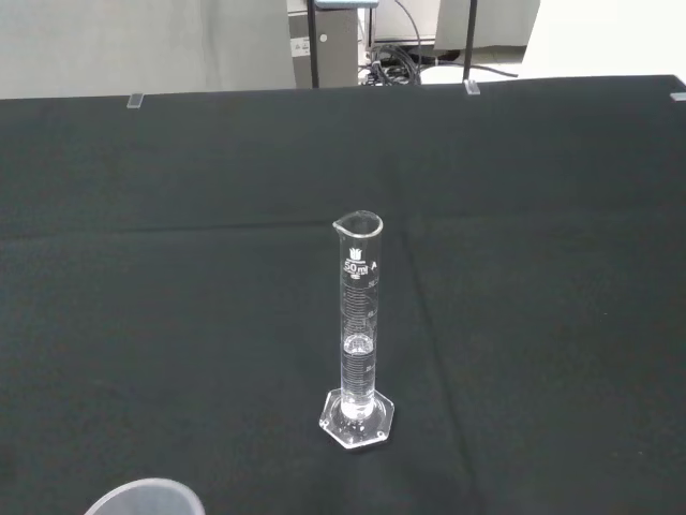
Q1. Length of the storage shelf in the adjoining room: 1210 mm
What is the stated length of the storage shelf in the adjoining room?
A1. 1210 mm

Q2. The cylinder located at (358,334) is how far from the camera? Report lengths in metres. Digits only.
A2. 0.455

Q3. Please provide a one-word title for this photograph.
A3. Measurement

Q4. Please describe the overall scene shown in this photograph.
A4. A clear graduated cylinder with a hexagonal base stands on a surface covered with black material, and it is partly filled with a clear liquid. The rim of a whitish, translucent container is visible at the bottom edge. Cables and grey panels can be seen in the background.

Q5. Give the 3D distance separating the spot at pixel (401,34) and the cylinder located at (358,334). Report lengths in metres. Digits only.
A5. 2.428

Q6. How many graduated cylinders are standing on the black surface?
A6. One graduated cylinder

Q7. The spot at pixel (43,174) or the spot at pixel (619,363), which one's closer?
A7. spot at pixel (619,363)

